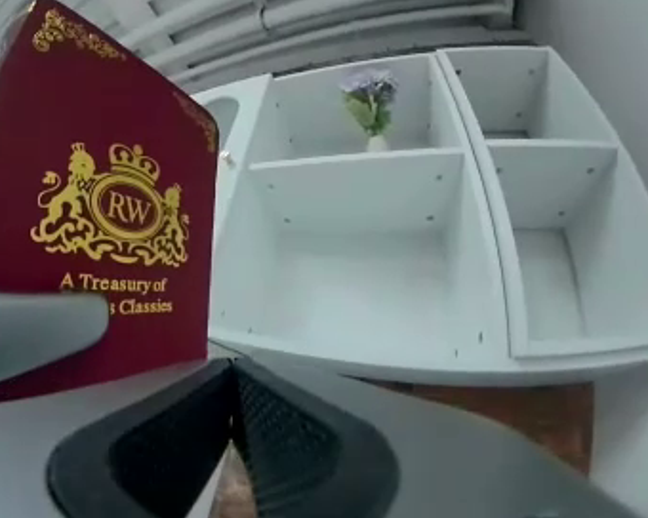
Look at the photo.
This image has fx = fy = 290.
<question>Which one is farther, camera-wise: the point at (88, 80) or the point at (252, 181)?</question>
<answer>The point at (252, 181).</answer>
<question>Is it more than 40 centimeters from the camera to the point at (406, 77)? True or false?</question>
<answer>True.</answer>
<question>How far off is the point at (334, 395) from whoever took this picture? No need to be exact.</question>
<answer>9 centimeters.</answer>
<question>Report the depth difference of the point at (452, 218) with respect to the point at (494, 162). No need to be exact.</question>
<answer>16 centimeters.</answer>
